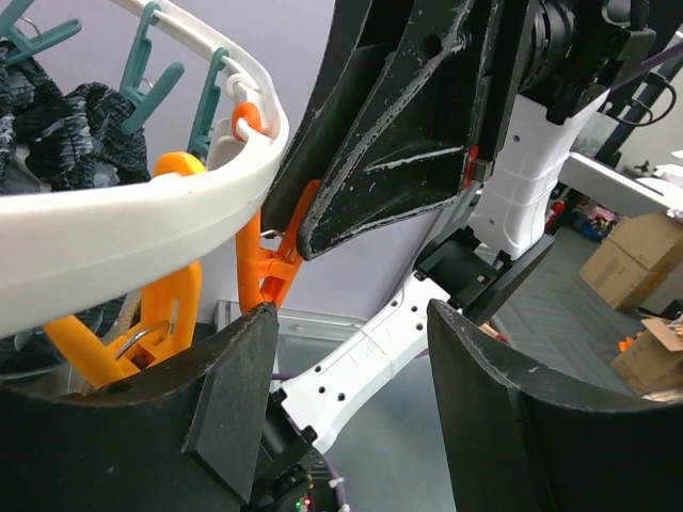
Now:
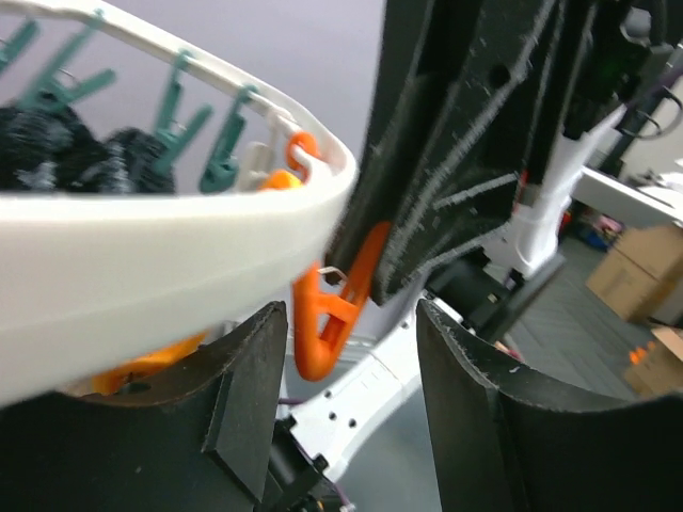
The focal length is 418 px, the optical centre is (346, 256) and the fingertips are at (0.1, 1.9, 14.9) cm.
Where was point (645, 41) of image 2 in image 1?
[625, 24]
